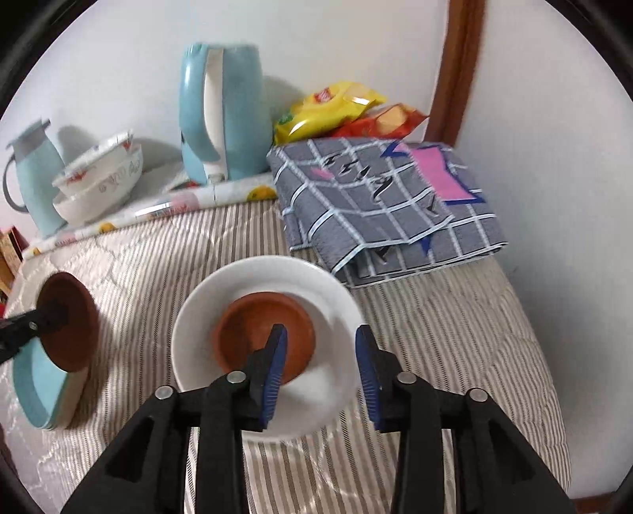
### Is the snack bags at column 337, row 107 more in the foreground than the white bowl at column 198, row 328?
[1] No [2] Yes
1

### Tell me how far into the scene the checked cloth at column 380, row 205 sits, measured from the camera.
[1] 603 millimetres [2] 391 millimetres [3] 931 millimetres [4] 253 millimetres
4

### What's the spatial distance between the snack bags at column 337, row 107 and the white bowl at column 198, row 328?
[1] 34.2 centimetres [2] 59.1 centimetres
1

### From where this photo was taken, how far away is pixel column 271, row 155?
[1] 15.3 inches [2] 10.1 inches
2

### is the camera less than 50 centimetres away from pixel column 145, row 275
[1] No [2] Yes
2

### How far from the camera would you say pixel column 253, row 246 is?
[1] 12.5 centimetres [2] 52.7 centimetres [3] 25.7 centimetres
3

